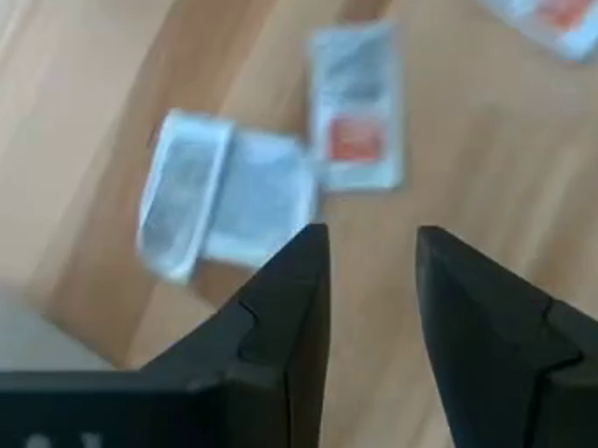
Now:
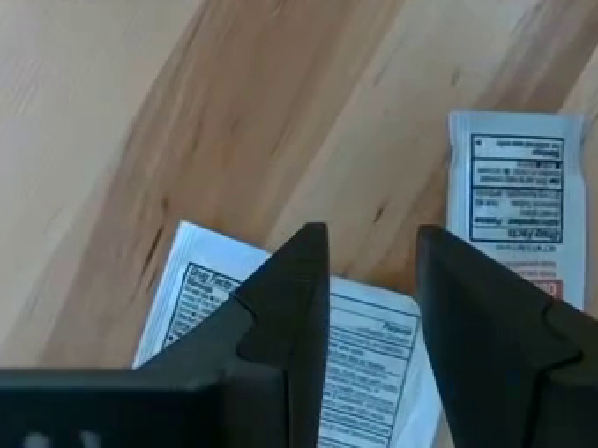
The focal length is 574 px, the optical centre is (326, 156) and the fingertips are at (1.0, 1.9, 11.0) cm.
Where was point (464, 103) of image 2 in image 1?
[326, 19]
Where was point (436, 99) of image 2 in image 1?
[311, 19]
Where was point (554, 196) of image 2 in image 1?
[374, 73]
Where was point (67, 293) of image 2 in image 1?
[96, 189]
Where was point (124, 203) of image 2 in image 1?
[137, 111]
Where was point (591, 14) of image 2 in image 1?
out of view
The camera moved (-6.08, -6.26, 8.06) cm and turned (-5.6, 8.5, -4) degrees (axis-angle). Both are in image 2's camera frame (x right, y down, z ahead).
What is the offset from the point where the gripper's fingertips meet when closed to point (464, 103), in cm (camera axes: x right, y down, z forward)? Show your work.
Same point in image 1: (326, 19)
Lens distortion: small
With the camera's turn undone = (326, 19) rotated by (5.6, -8.5, 4) degrees = (251, -46)
Shift in x = 251 − 464 = -213 px
Pixels from centre = 251 − 326 = -75 px
Depth = (focal length × move right − pixels from centre × move ahead) ÷ shift = (574 × (-6.08) − (-75) × 8.06) ÷ (-213) = (-3489.92 − (-604.5)) ÷ (-213) = -2885.42 ÷ (-213) = 13.5 cm
Right of the camera = (x − centre x) × depth ÷ focal length = (464 − 326) × 13.5 ÷ 574 = 3.2 cm
Down from the camera = (y − centre y) × depth ÷ focal length = (103 − 156) × 13.5 ÷ 574 = -1.2 cm
Offset = (right, down, depth) − fingertips = (3.2, -1.2, 13.5) − (1.0, 1.9, 11.0) = (2.2, -3.1, 2.5) cm
Between the fingers? no
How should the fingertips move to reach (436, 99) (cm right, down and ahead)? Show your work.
Same point in image 1: (311, 19)
Lens distortion: small
With the camera's turn undone = (311, 19) rotated by (5.6, -8.5, 4) degrees = (235, -48)
Shift in x = 235 − 436 = -201 px
Pixels from centre = 235 − 326 = -91 px
Depth = (focal length × move right − pixels from centre × move ahead) ÷ shift = (574 × (-6.08) − (-91) × 8.06) ÷ (-201) = (-3489.92 − (-733.46)) ÷ (-201) = -2756.46 ÷ (-201) = 13.7 cm
Right of the camera = (x − centre x) × depth ÷ focal length = (436 − 326) × 13.7 ÷ 574 = 2.6 cm
Down from the camera = (y − centre y) × depth ÷ focal length = (99 − 156) × 13.7 ÷ 574 = -1.4 cm
Offset = (right, down, depth) − fingertips = (2.6, -1.4, 13.7) − (1.0, 1.9, 11.0) = (1.6, -3.3, 2.7) cm
Between the fingers? no
